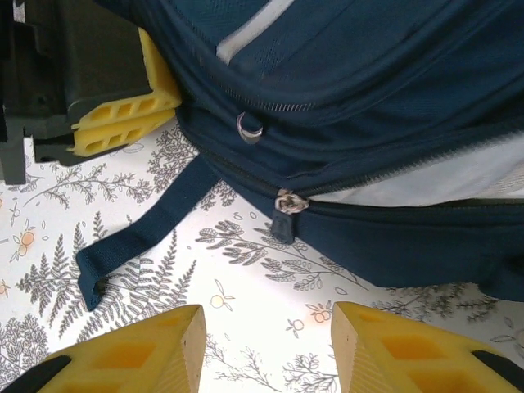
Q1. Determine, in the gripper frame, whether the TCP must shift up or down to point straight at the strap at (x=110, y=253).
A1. It's down.

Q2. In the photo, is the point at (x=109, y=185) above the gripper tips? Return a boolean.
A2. True.

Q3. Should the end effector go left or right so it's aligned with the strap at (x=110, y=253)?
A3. For the strap at (x=110, y=253), it's left.

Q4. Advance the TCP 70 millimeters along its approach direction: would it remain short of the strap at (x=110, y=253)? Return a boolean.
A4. True

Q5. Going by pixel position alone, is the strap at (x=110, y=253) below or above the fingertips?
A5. In the image, the strap at (x=110, y=253) is above the fingertips.

